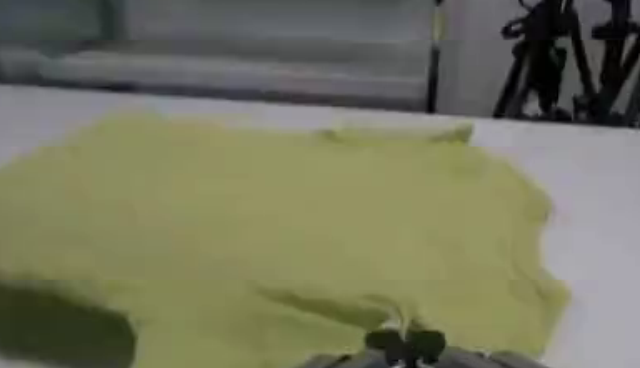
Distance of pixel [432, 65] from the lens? 1037 mm
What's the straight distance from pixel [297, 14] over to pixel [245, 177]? 1117 mm
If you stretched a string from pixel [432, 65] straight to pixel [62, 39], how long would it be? 959 mm
